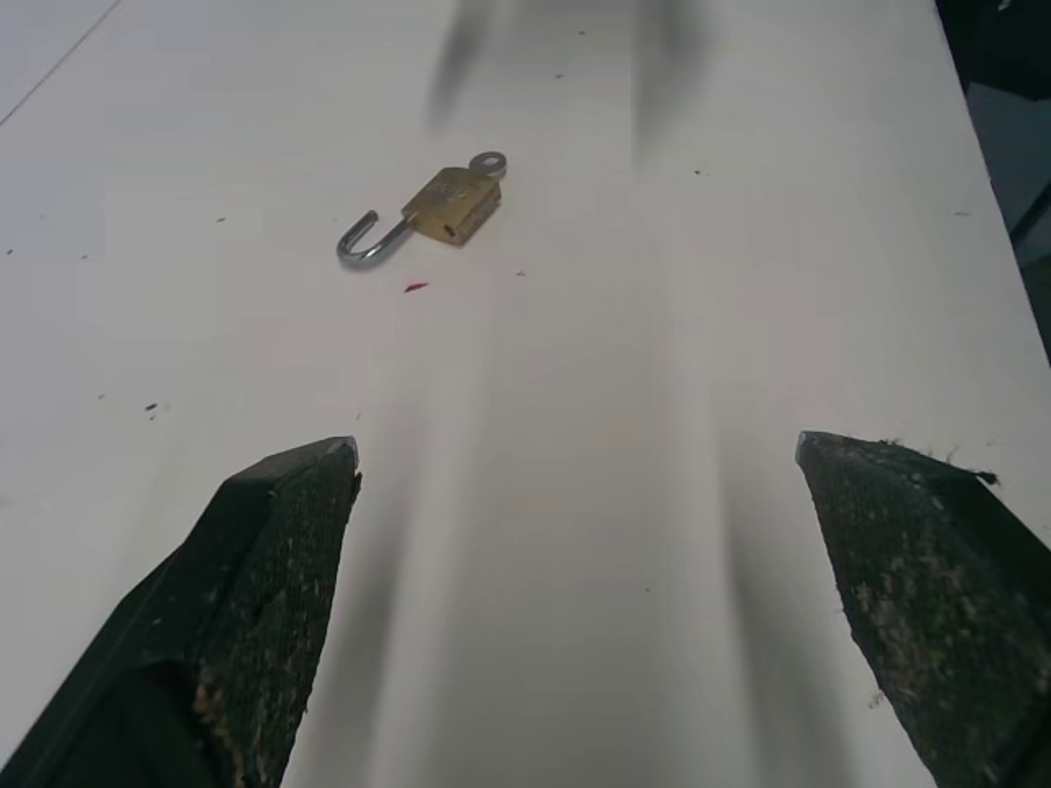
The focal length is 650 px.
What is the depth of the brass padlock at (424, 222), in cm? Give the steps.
True size: about 5.3 cm
Endpoints: (347, 266), (497, 181)
Size in the image = sqrt((497 - 347)^2 + (266 - 181)^2) = 172 px
Depth = focal length * true size / size in the image = 650 * 5.3 / 172 = 20.0 cm
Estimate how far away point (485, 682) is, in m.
0.13
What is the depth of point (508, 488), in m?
0.15
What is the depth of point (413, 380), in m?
0.17
